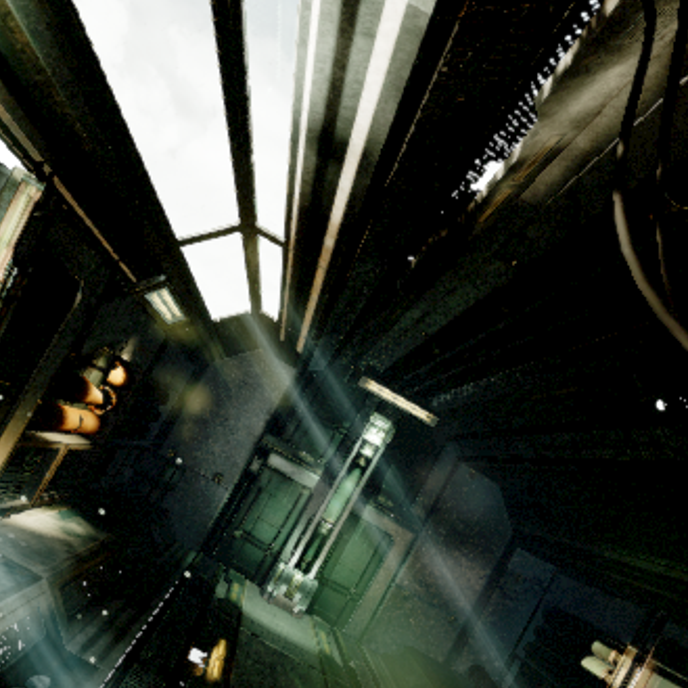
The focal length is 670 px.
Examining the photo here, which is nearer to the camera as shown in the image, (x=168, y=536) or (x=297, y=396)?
(x=168, y=536)

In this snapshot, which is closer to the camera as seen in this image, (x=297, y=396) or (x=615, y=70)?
(x=615, y=70)

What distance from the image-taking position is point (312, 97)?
3.61 m

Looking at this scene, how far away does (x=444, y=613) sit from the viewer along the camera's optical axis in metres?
12.7

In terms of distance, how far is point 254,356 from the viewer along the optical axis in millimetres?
13095

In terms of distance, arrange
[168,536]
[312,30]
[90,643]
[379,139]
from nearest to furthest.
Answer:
[312,30], [379,139], [90,643], [168,536]

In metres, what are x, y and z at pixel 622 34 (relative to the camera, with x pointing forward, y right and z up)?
(3.00, 1.11, 1.22)

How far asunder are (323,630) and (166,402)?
5075 mm

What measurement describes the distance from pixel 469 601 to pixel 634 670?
3.82 m

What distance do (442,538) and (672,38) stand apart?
11071 mm

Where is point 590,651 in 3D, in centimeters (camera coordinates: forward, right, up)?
(1077, 406, -513)

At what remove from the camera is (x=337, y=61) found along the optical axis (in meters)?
3.23

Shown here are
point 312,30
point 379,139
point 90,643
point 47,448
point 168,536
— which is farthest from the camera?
point 168,536

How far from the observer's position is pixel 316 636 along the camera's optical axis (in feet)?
35.9

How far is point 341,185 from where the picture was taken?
14.4 ft

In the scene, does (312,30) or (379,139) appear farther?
(379,139)

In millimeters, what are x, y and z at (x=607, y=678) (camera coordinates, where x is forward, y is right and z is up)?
(9842, 3979, -5114)

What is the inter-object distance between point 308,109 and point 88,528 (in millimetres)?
6183

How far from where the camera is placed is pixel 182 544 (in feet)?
40.4

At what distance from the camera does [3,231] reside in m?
3.95

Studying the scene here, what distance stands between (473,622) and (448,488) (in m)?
2.66

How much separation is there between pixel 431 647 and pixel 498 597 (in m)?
1.64

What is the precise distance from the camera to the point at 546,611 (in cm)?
1261
